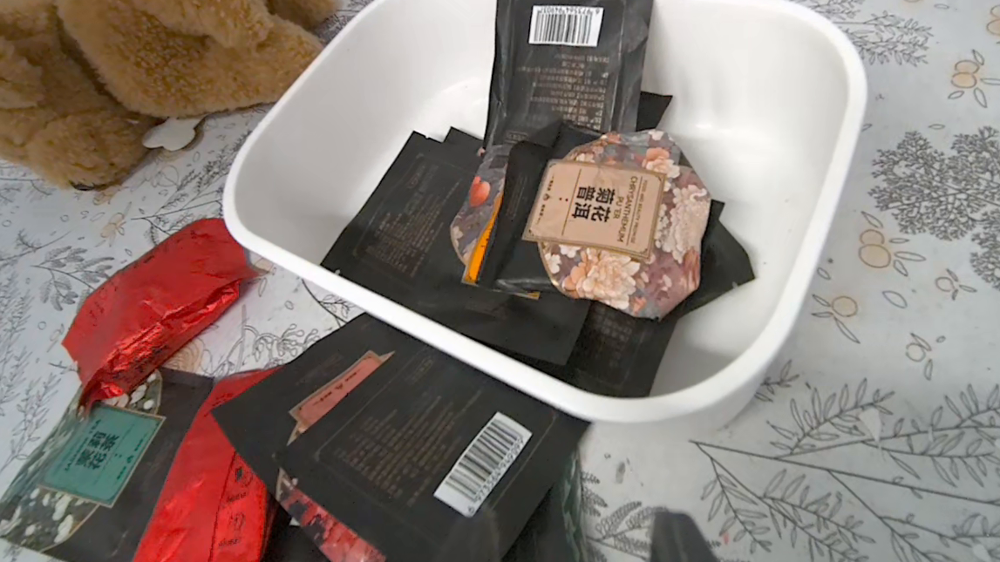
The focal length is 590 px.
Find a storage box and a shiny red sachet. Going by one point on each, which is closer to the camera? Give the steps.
Storage box: pixel (758, 71), depth: about 24.4 cm
Shiny red sachet: pixel (165, 296), depth: about 28.7 cm
Depths: 24.4 < 28.7
Answer: storage box
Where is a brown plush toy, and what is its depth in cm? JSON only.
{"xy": [170, 24], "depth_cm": 34.3}
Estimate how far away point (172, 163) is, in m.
0.39
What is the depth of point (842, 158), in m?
0.18
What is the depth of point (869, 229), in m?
0.23
